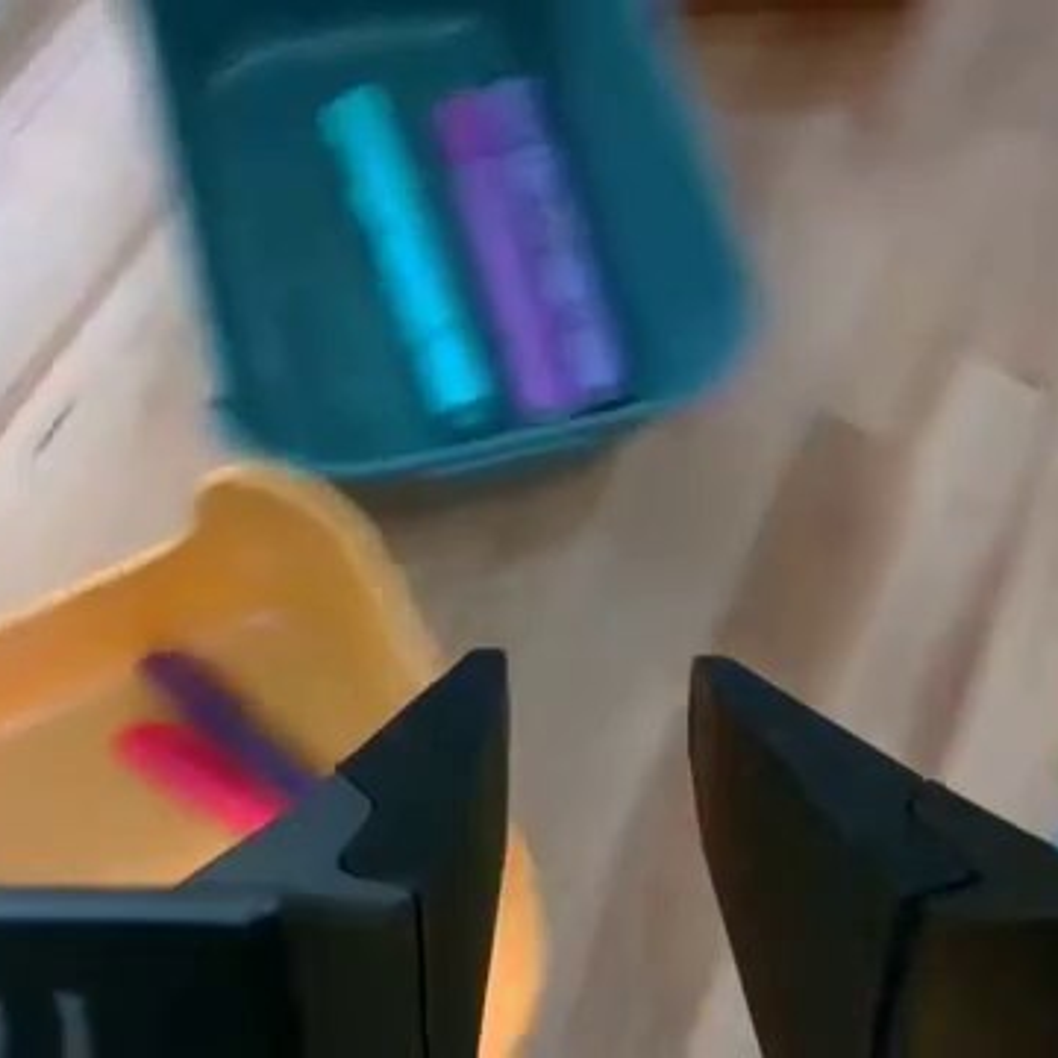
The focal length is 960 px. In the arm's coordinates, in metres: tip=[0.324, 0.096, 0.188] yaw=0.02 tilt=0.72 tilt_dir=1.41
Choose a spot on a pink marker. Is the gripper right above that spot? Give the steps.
Pink marker: pixel (201, 771)
Where the gripper would land: (473, 821)
Gap right in the image ~ -0.076 m
Gap up in the image ~ 0.011 m
Image right, in the arm's axes = (cos(yaw), sin(yaw)) = (cos(0.02), sin(0.02)) = (1.000, 0.020)
Image up, in the arm's axes = (-sin(yaw), cos(yaw)) = (-0.020, 1.000)
Move = gap right * image right + gap up * image up = -0.076 * (1.000, 0.020) + 0.011 * (-0.020, 1.000) = (-0.076, 0.009) m
Goal = tip + move = (0.324, 0.096) + (-0.076, 0.009) = (0.248, 0.105) m
Length of the move = sqrt((-0.076)**2 + 0.009**2) = 0.077 m
Lined up (within 0.02 m)? 0.077 >= 0.02, so no
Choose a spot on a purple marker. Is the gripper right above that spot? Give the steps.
Purple marker: pixel (539, 236)
Where the gripper would land: (473, 821)
Gap right in the image ~ 0.016 m
Gap up in the image ~ 0.183 m
Image right, in the arm's axes = (cos(yaw), sin(yaw)) = (cos(0.02), sin(0.02)) = (1.000, 0.020)
Image up, in the arm's axes = (-sin(yaw), cos(yaw)) = (-0.020, 1.000)
Move = gap right * image right + gap up * image up = 0.016 * (1.000, 0.020) + 0.183 * (-0.020, 1.000) = (0.012, 0.183) m
Goal = tip + move = (0.324, 0.096) + (0.012, 0.183) = (0.336, 0.279) m
Length of the move = sqrt(0.012**2 + 0.183**2) = 0.183 m
Lined up (within 0.02 m)? 0.183 >= 0.02, so no
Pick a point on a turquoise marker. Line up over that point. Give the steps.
Turquoise marker: pixel (404, 245)
Where the gripper would land: (473, 821)
Gap right in the image ~ -0.029 m
Gap up in the image ~ 0.173 m
Image right, in the arm's axes = (cos(yaw), sin(yaw)) = (cos(0.02), sin(0.02)) = (1.000, 0.020)
Image up, in the arm's axes = (-sin(yaw), cos(yaw)) = (-0.020, 1.000)
Move = gap right * image right + gap up * image up = -0.029 * (1.000, 0.020) + 0.173 * (-0.020, 1.000) = (-0.032, 0.172) m
Goal = tip + move = (0.324, 0.096) + (-0.032, 0.172) = (0.292, 0.268) m
Length of the move = sqrt((-0.032)**2 + 0.172**2) = 0.175 m
Already lined up (within 0.02 m)? 0.175 >= 0.02, so no
